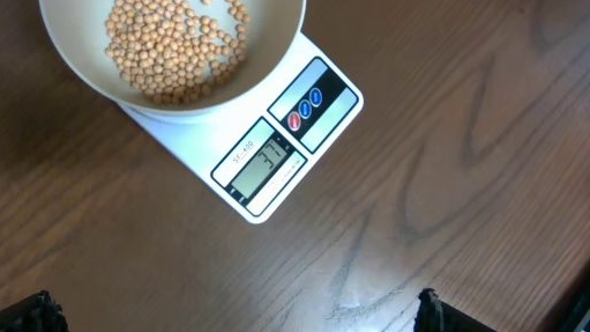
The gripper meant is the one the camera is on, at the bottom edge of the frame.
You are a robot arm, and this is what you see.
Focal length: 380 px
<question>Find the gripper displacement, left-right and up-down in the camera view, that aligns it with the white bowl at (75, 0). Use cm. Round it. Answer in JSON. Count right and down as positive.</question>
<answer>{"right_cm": -11, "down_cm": -8}</answer>
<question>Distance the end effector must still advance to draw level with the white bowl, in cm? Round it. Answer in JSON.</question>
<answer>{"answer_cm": 21}</answer>
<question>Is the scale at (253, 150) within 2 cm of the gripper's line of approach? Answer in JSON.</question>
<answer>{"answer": false}</answer>
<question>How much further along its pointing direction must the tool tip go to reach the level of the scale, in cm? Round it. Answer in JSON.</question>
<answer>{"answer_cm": 23}</answer>
